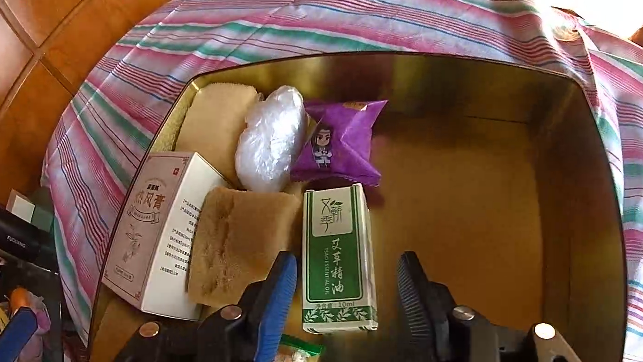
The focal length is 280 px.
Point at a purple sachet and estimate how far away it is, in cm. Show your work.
Position in the image: (338, 148)
Opposite edges: (336, 176), (340, 103)
Size in the image = sqrt((340 - 336)^2 + (176 - 103)^2) = 73 px
Actual size: about 4.3 cm
Distance from the camera = focal length * actual size / size in the image = 280 * 4.3 / 73 = 16.5 cm
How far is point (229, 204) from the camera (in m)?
0.147
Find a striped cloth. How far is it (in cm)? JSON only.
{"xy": [348, 2], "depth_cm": 27.5}
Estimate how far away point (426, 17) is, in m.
0.244
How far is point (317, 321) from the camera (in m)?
0.113
